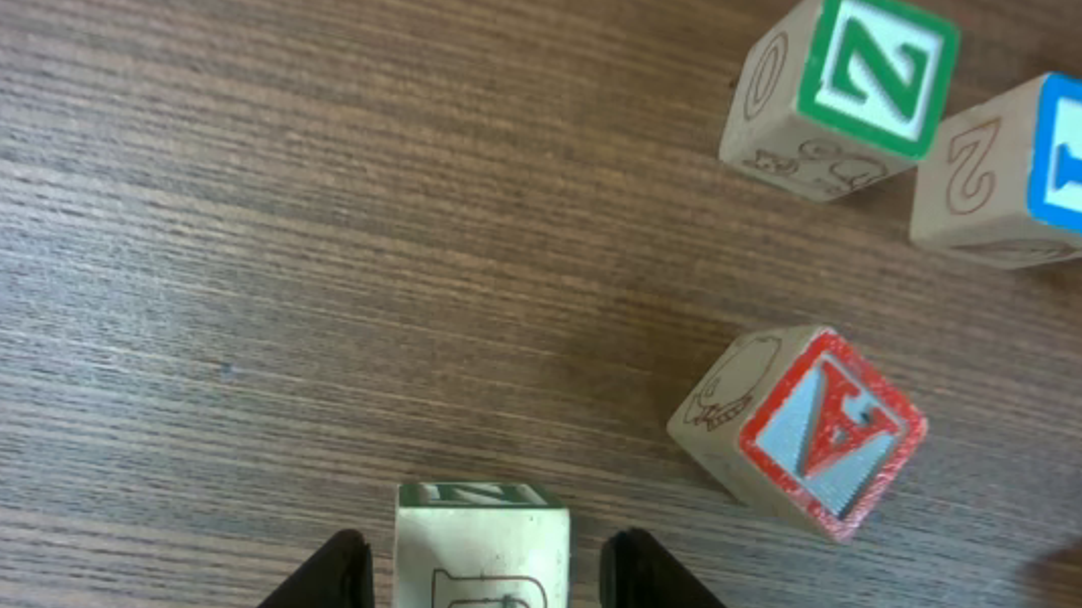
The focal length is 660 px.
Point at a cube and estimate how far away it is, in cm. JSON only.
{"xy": [481, 552], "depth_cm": 11.1}
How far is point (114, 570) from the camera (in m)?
0.13
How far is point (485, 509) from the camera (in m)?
0.11
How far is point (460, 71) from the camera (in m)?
0.15
